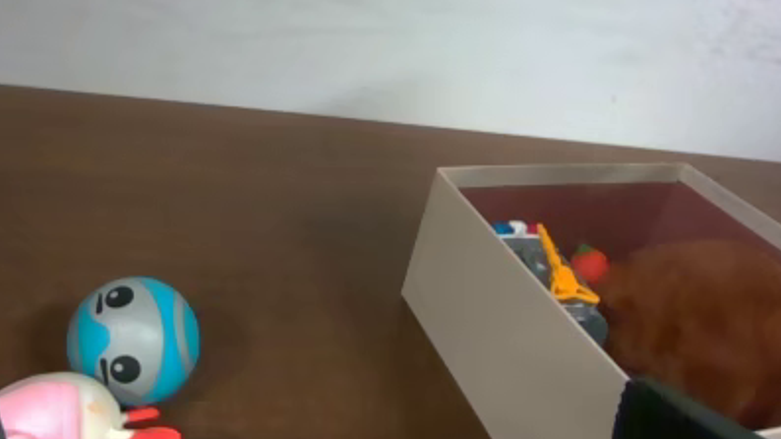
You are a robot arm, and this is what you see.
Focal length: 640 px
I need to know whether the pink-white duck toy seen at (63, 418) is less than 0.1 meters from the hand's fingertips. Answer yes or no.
No
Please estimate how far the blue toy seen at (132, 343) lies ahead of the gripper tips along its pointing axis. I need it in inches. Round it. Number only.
6
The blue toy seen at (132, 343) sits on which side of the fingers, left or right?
left
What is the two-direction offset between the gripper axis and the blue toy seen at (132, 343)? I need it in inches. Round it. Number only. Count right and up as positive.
-3, -4
